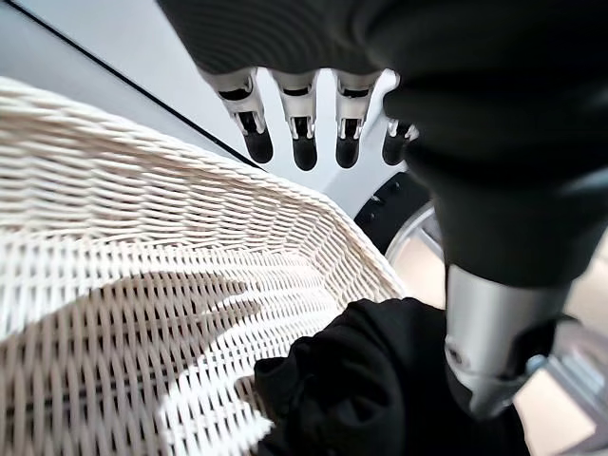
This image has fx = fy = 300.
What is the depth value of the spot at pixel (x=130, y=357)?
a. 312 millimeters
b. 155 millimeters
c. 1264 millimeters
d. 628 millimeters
b
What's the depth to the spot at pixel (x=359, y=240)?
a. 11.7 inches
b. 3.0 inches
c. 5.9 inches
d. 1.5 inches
a
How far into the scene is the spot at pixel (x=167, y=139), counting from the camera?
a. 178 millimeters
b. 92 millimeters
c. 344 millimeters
a
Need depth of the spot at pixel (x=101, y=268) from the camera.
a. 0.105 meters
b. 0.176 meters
b
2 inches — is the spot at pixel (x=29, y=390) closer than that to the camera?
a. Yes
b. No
b
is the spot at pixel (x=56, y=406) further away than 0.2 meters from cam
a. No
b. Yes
a
